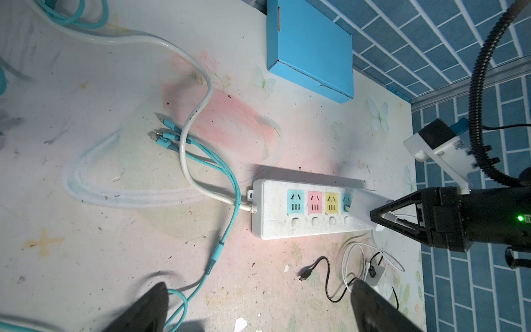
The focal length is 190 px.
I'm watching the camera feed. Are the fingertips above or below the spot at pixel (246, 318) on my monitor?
above
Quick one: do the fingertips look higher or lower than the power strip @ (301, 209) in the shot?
lower
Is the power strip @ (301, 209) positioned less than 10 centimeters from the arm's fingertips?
no
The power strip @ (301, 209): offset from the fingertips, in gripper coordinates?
right by 6.4 centimeters / down by 7.9 centimeters / forward by 16.9 centimeters
